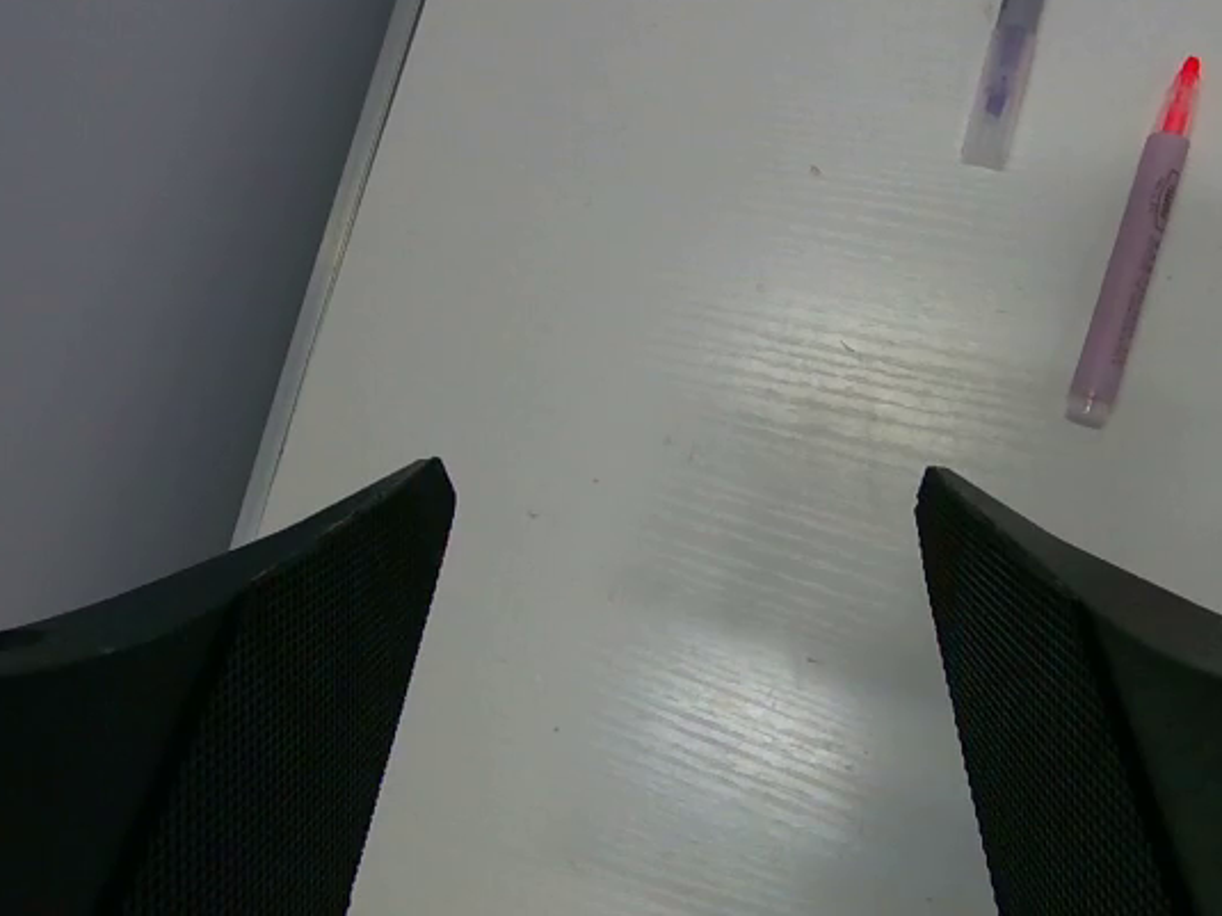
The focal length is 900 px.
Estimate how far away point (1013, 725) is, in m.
0.10
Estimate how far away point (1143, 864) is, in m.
0.07
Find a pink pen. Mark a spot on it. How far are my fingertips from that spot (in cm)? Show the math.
Where the fingertips would meet: pixel (678, 480), depth ≈ 14.9 cm
Pink pen: pixel (1161, 163), depth ≈ 24.5 cm
Forward = object depth - fingertip depth = 24.5 - 14.9 = 9.6 cm
Right of the fingertips ≈ 12.9 cm
Down from the fingertips ≈ -7.6 cm
Total distance = sqrt(forward^2 + right^2 + down^2) = sqrt(9.6^2 + 12.9^2 + (-7.6)^2) = 17.8 cm
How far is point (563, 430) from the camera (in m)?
0.27
